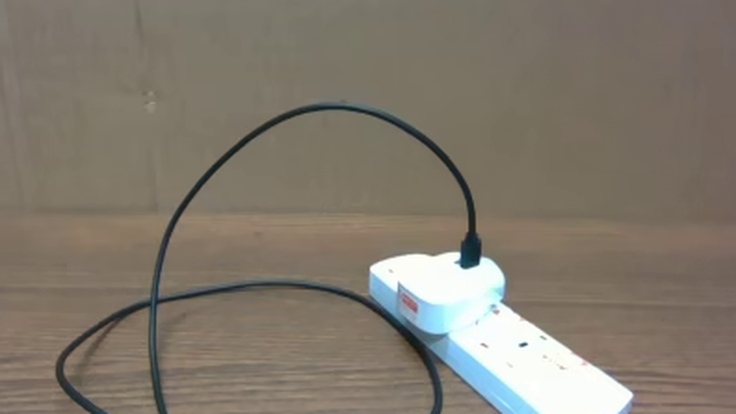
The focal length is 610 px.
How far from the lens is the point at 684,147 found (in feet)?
2.091

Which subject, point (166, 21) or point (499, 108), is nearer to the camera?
point (166, 21)

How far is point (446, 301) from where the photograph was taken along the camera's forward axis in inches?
15.37

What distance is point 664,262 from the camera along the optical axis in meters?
0.567

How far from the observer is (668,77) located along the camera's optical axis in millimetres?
607

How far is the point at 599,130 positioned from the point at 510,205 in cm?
11.0

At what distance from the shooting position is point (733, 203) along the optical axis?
665mm

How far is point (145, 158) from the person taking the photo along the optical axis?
603 millimetres

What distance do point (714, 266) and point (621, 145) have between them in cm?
14.3

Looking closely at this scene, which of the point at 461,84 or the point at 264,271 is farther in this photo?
the point at 461,84

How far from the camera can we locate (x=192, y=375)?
380 mm

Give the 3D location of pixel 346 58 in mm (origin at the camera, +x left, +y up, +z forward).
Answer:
(22, 140, 579)

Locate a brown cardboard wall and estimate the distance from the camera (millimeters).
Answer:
(305, 54), 575 millimeters

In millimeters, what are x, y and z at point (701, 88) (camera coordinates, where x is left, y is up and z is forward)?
(-313, 112, 614)

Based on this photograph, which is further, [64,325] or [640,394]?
[64,325]

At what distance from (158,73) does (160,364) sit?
30.5 cm

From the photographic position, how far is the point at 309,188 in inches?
24.74

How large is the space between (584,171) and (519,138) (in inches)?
3.10
